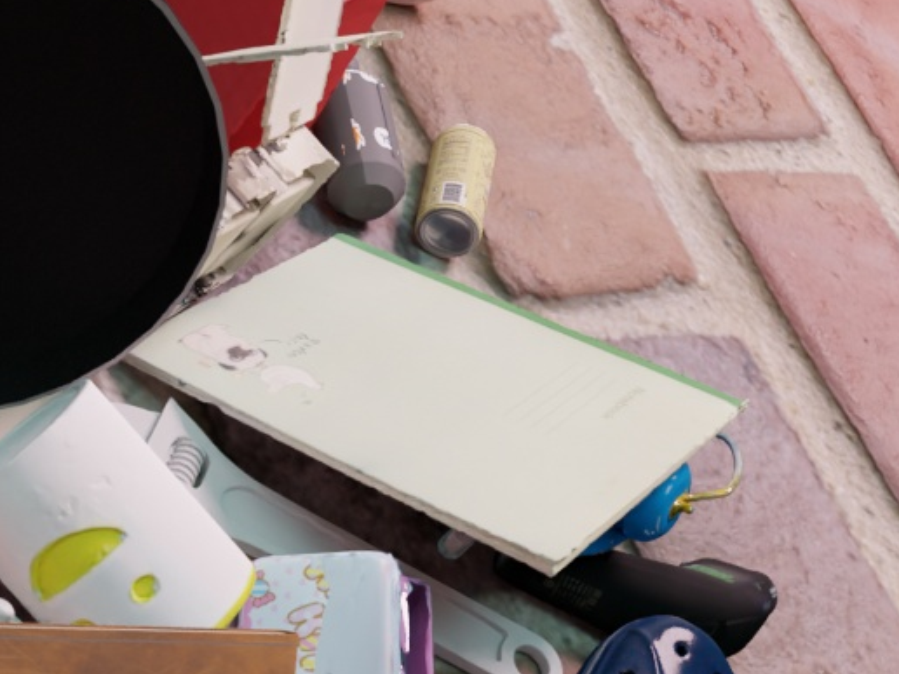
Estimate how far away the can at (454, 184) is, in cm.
93.0
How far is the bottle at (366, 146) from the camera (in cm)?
91.1
